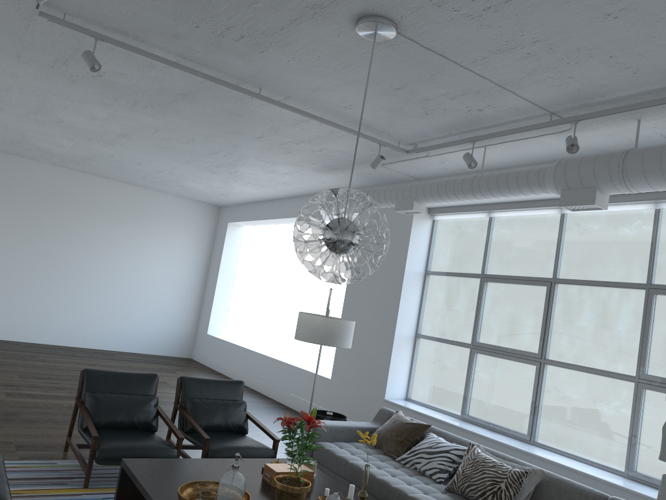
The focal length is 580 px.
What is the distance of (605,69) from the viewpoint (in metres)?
3.48

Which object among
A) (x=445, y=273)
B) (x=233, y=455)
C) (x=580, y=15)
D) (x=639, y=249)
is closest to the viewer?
(x=580, y=15)

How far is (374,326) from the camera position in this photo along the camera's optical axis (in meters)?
7.15

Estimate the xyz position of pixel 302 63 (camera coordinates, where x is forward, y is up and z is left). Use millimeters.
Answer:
(4150, 1341, 222)

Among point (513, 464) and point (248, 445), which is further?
point (248, 445)

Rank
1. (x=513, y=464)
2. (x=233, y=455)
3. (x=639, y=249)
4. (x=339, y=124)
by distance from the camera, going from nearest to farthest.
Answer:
(x=513, y=464) < (x=233, y=455) < (x=339, y=124) < (x=639, y=249)

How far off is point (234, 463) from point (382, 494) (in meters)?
1.45

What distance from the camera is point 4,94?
249 inches

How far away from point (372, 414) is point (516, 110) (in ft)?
13.2

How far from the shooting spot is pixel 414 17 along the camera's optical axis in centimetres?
325

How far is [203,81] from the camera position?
15.9 ft

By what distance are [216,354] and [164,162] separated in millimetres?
4102

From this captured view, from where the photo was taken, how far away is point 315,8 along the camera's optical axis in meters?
3.34

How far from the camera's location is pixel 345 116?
5125 millimetres

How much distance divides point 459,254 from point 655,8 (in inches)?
541

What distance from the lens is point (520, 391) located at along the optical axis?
53.8 feet

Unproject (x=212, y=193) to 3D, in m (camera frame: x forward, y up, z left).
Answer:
(10.60, 1.05, 2.22)

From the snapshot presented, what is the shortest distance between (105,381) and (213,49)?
2.84 metres

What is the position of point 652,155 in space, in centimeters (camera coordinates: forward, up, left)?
(385, 63, -213)

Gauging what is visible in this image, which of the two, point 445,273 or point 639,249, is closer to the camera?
point 445,273

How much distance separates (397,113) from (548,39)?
173 centimetres

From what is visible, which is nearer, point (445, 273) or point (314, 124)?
point (314, 124)

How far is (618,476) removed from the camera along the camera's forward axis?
4646mm
